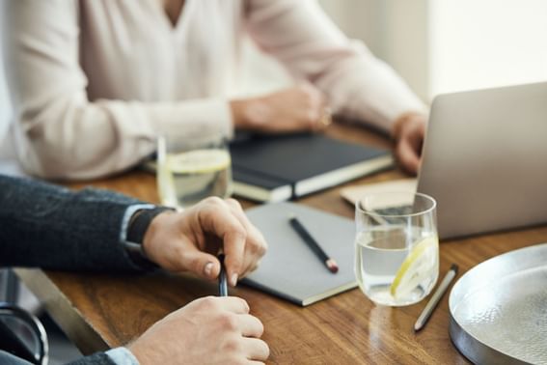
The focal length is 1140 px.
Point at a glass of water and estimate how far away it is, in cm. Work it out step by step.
Position in the image: (396, 247)
Edges: (396, 192), (396, 305)
Size in pixels = 305 - 192 = 113 px
Physical size ≈ 9.9 cm
Distance from the camera = focal length * physical size / size in pixels = 1140 * 9.9 / 113 = 99.9 cm
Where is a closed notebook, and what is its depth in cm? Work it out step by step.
Position in the image: (299, 164)
Edges: (233, 170), (392, 158)
Size in pixels = sqrt((392 - 233)^2 + (170 - 158)^2) = 159 px
Physical size ≈ 18.8 cm
Distance from the camera = focal length * physical size / size in pixels = 1140 * 18.8 / 159 = 134.8 cm
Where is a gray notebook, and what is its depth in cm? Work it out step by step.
Position in the image: (298, 258)
Edges: (246, 212), (354, 287)
Size in pixels = sqrt((354 - 246)^2 + (287 - 212)^2) = 131 px
Physical size ≈ 12.5 cm
Distance from the camera = focal length * physical size / size in pixels = 1140 * 12.5 / 131 = 108.8 cm
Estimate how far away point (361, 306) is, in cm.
100.4
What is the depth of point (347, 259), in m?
1.079
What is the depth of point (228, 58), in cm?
171.9
